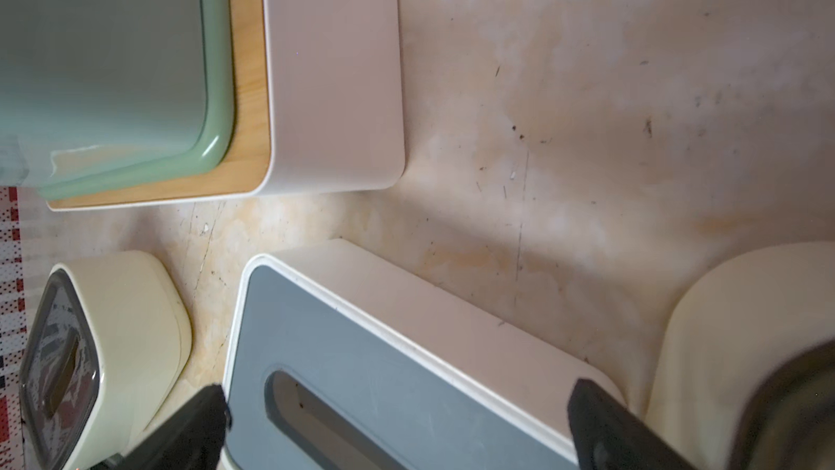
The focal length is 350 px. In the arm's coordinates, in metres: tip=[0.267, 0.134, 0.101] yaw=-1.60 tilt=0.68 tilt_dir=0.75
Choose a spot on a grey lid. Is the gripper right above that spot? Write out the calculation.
Grey lid: at (374, 390)
Going straight down, the gripper lands at: (458, 345)
Gap right in the image ≈ -0.033 m
Gap up in the image ≈ -0.021 m
Image right, in the arm's axes = (cos(yaw), sin(yaw)) = (cos(-1.60), sin(-1.60)) = (-0.029, -1.000)
Image up, in the arm's axes = (-sin(yaw), cos(yaw)) = (1.000, -0.029)
Move = gap right × image right + gap up × image up = -0.033 × (-0.029, -1.000) + (-0.021) × (1.000, -0.029) = (-0.020, 0.034) m
Target = tip + move = (0.267, 0.134) + (-0.020, 0.034) = (0.247, 0.168) m
Length of the move = √((-0.020)² + 0.034²) = 0.039 m
Lined up (within 0.02 m)? 0.039 ≥ 0.02, so no
